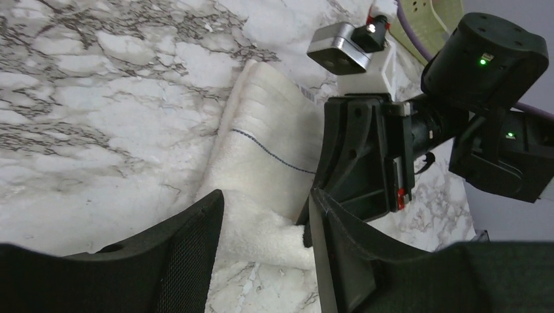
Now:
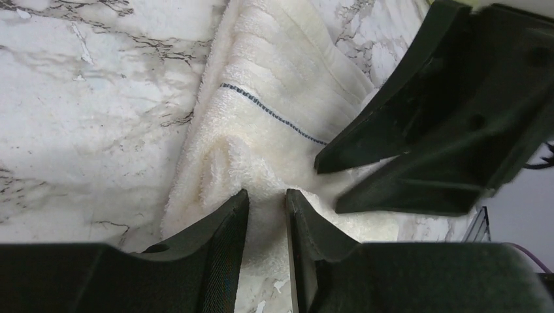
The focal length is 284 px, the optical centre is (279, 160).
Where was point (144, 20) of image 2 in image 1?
[193, 77]
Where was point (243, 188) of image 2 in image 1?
moved
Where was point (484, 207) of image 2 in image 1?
[485, 231]
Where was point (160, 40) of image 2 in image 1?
[201, 88]
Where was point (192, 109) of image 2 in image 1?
[218, 127]
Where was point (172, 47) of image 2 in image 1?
[207, 92]
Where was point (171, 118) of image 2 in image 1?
[206, 131]
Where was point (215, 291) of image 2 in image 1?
on the gripper
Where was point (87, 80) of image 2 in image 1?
[164, 109]
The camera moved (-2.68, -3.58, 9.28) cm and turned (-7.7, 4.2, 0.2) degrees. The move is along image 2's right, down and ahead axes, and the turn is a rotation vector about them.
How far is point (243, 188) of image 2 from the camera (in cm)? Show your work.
In image 1: it moved, so can't triangulate
Depth ≈ 14.5 cm
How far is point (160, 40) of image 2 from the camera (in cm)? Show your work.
In image 1: (201, 88)
Lens distortion: small
With the camera's turn undone = (201, 88) rotated by (7.7, -4.2, -0.2) degrees = (174, 44)
Shift in x = 174 - 160 = 14 px
Pixels from centre = 174 - 279 = -105 px
Depth = (focal length · move right - pixels from centre · move ahead) / shift = (284 · (-2.68) - (-105) · 9.28) / 14 = (-761.12 - (-974.4)) / 14 = 213.28 / 14 = 15.2 cm
